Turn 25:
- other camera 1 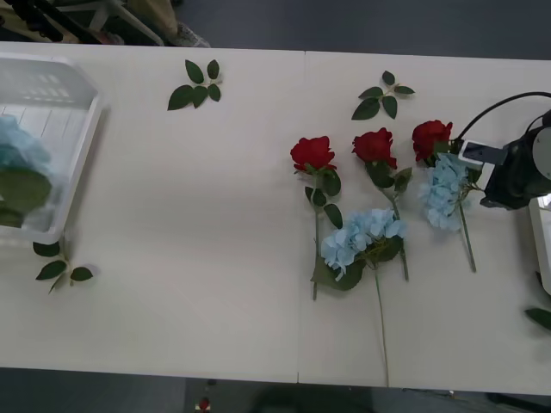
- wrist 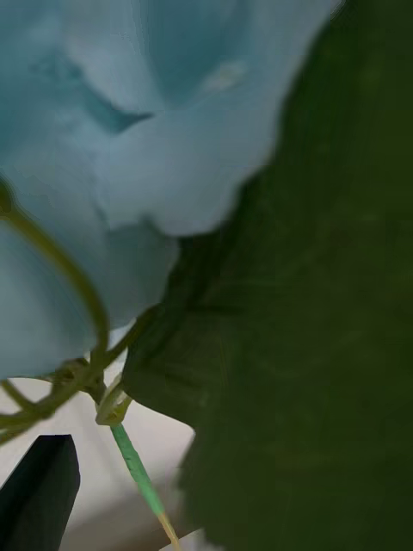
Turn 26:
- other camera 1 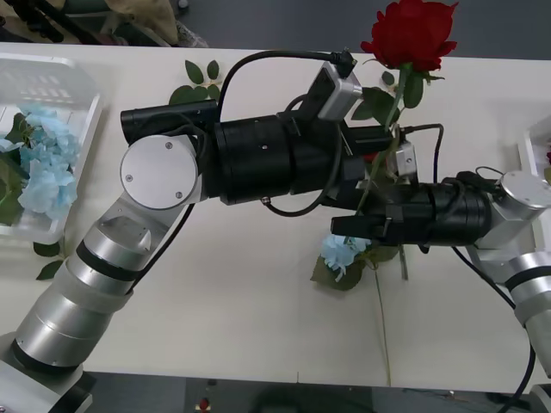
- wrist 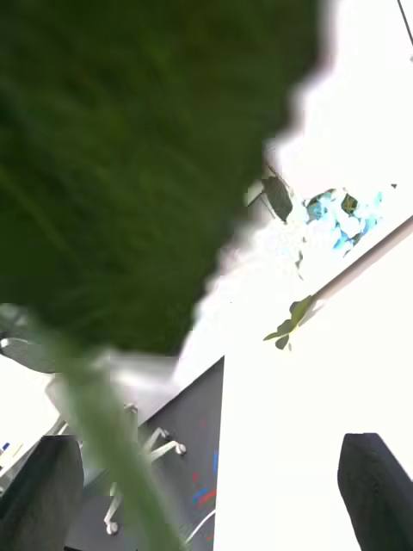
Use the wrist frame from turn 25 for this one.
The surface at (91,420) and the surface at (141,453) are 3.4 centimetres apart.
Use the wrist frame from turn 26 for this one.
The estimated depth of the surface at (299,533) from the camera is 30.9 centimetres.
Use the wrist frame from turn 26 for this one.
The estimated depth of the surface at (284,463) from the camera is 38.7 centimetres.
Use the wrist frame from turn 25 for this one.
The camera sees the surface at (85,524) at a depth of 18.0 centimetres.
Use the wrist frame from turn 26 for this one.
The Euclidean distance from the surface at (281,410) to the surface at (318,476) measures 12.4 centimetres.
